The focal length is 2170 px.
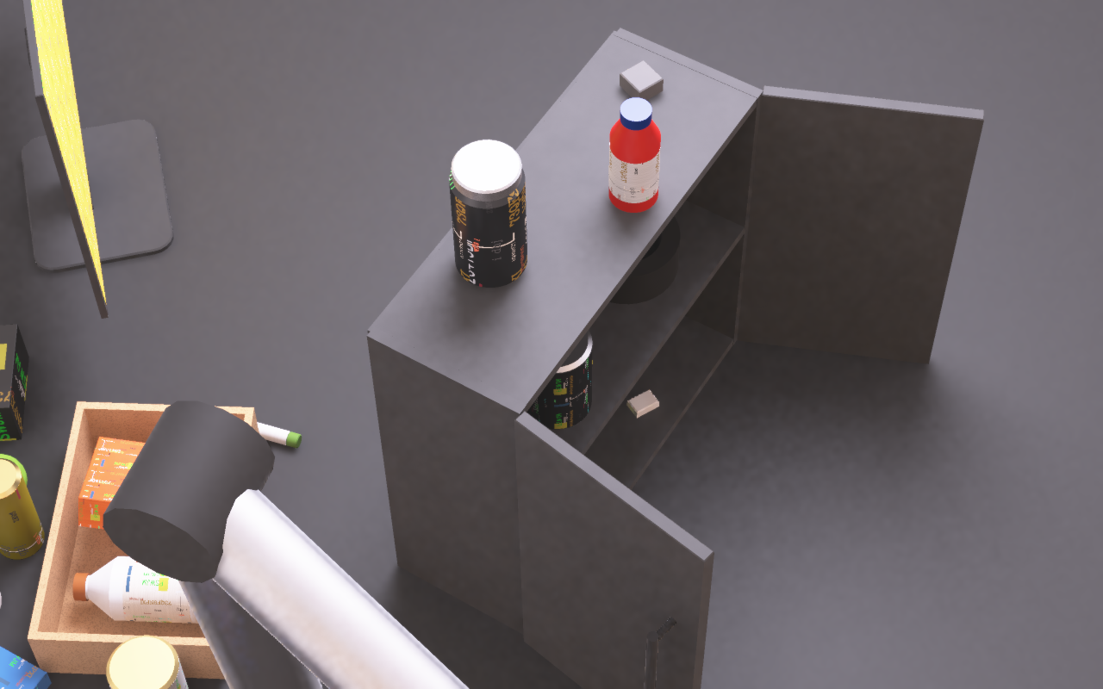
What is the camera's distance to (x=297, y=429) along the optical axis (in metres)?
2.51

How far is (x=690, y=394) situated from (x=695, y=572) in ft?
1.99

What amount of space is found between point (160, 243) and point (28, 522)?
1.446 ft

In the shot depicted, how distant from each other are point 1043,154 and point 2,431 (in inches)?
51.96

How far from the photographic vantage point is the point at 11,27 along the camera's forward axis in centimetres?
288.9

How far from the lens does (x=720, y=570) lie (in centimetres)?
239.6

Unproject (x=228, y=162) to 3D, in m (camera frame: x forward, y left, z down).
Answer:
(2.748, 0.408, -0.230)

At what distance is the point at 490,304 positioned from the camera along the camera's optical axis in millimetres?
2073

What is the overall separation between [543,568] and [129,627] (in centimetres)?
49.2

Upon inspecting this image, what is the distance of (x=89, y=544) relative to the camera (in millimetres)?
2420

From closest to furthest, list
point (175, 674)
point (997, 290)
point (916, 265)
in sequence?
point (175, 674)
point (916, 265)
point (997, 290)

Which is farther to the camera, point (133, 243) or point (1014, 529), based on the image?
point (133, 243)

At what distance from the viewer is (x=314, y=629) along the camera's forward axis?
1768mm

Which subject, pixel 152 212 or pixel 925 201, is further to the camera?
pixel 152 212

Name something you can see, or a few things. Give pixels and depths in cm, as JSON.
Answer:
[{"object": "monitor", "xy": [109, 166], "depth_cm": 273.3}, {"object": "bottle", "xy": [634, 158], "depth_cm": 207.0}]

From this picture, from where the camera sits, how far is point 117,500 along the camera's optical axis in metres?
1.75

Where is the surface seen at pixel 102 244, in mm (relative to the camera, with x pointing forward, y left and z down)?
(2660, 550, -123)

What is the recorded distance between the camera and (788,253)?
242.7 centimetres
